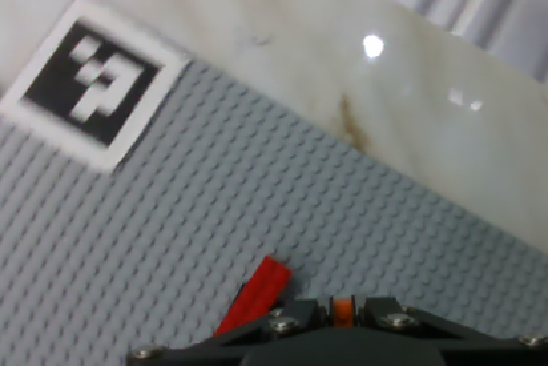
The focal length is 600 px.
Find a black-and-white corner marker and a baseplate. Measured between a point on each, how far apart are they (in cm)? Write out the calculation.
Black-and-white corner marker: at (96, 80), depth ≈ 31.0 cm
Baseplate: at (87, 264), depth ≈ 29.8 cm
Gap in the image plane ≈ 9.2 cm
Depth gap = 31.0 - 29.8 = 1.2 cm
Total distance = √(gap in the image plane² + depth gap²) = √(9.2² + 1.2²) = 9.3 cm
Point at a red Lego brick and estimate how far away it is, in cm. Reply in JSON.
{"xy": [264, 286], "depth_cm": 29.4}
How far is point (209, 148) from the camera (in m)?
0.315
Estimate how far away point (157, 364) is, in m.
0.115
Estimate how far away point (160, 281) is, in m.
0.301
